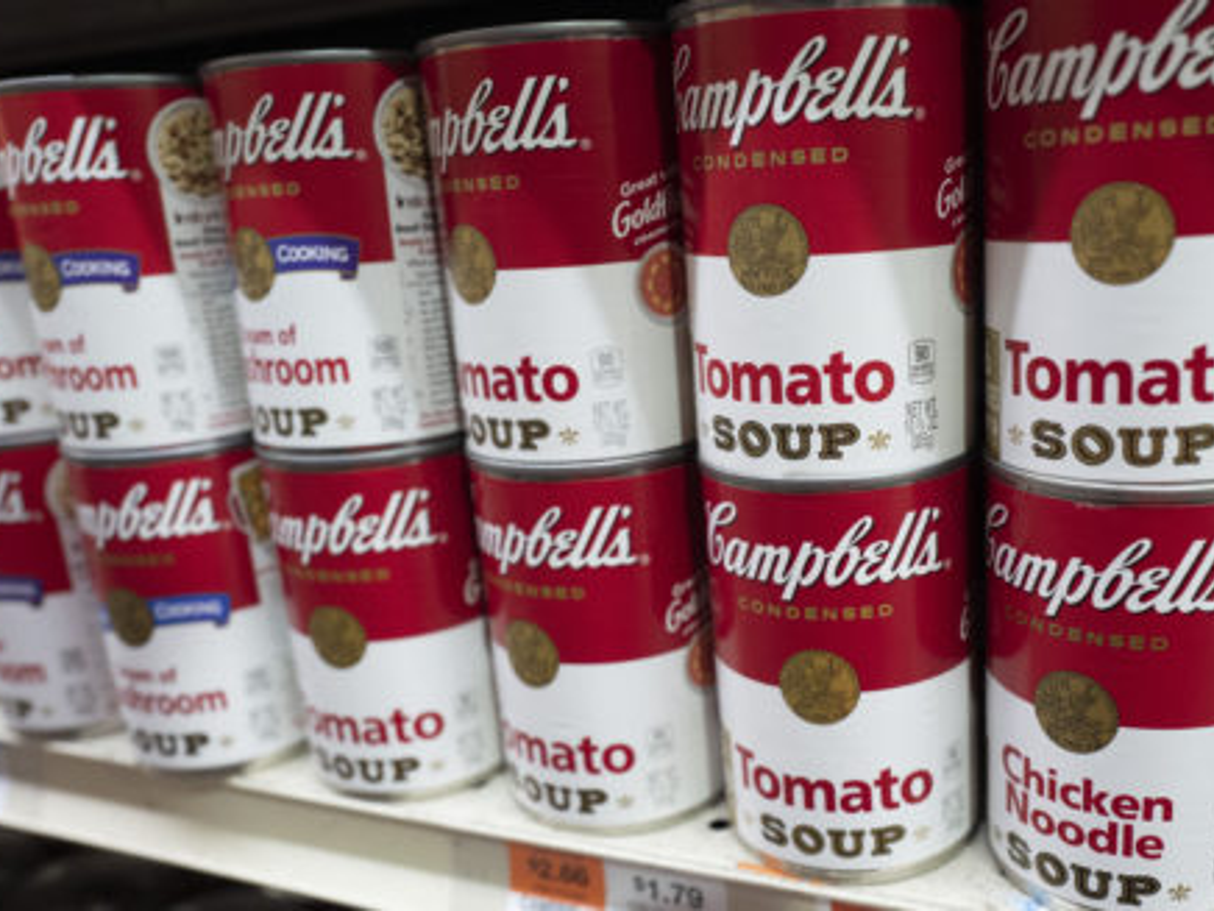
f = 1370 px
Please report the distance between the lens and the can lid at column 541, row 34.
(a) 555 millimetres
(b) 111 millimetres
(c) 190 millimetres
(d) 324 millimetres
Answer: d
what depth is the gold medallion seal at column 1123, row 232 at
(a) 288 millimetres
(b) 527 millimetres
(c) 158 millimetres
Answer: a
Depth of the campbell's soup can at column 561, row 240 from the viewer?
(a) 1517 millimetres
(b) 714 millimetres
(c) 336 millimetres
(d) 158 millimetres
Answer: c
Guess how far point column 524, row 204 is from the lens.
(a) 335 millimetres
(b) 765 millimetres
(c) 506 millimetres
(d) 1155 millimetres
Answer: a
